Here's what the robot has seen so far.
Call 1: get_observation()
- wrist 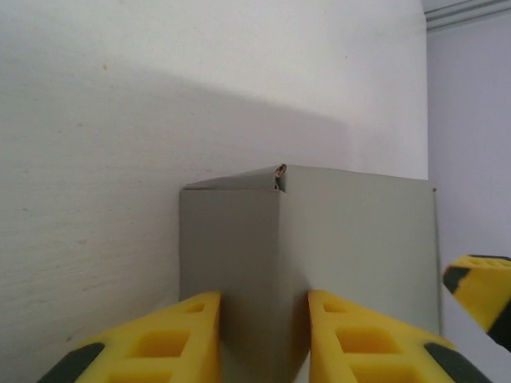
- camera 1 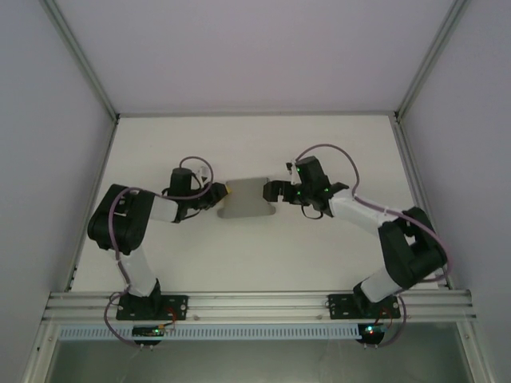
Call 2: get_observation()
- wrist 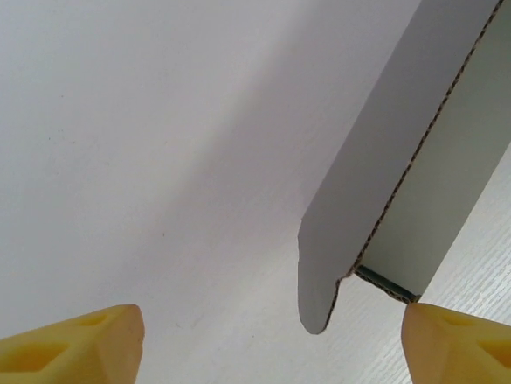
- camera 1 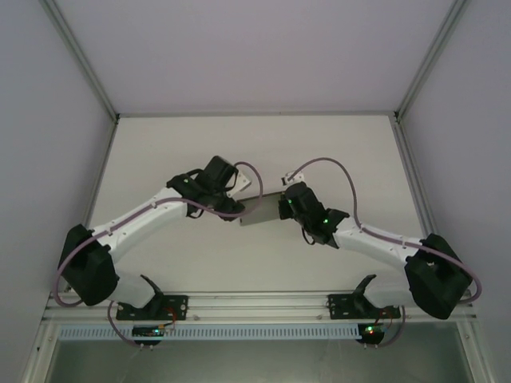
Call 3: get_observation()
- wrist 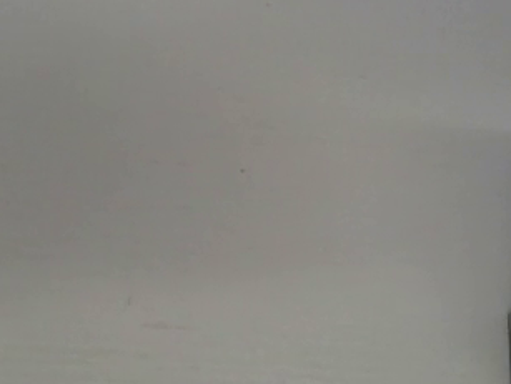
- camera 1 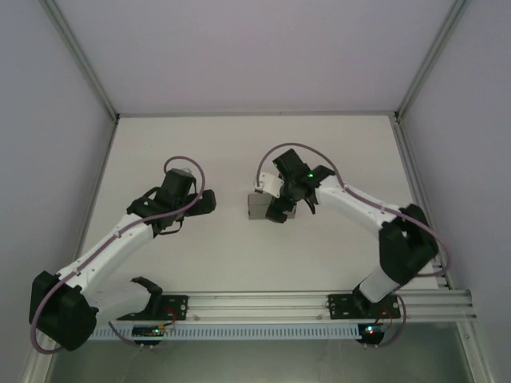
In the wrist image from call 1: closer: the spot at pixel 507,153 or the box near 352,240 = The box near 352,240.
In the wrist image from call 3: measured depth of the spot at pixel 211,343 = 8.9 inches.
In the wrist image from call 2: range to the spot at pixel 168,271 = 9.5 inches.
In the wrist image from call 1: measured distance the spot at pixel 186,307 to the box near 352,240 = 2.0 inches.
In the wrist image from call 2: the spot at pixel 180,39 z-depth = 9.9 inches.
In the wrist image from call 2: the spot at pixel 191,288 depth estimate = 9.3 inches.
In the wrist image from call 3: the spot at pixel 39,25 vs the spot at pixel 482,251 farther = The spot at pixel 482,251.
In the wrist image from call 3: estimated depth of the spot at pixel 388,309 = 10.0 inches.
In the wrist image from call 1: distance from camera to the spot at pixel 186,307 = 3.2 inches.
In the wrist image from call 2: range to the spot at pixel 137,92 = 10.0 inches.
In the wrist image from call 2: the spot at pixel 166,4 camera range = 10.0 inches.
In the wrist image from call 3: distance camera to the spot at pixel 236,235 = 9.5 inches.
